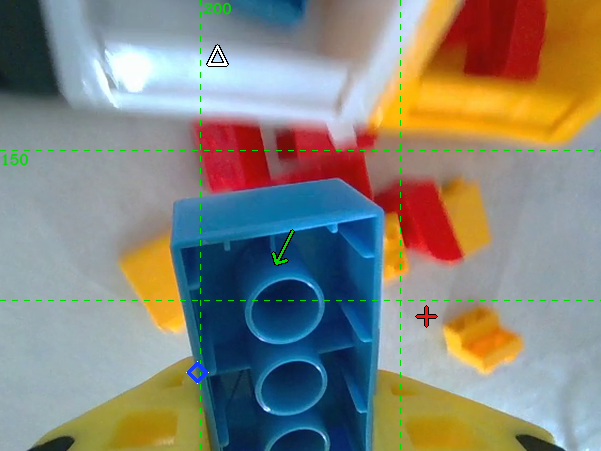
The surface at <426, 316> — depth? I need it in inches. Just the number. 10.2
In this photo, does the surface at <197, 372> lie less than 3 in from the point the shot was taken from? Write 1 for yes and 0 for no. 1
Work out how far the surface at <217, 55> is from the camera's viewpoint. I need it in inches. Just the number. 6.3
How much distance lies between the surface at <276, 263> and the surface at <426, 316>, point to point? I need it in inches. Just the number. 8.3
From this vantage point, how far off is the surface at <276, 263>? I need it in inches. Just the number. 2.8
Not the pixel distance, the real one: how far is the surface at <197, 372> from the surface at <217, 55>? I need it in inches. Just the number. 5.1
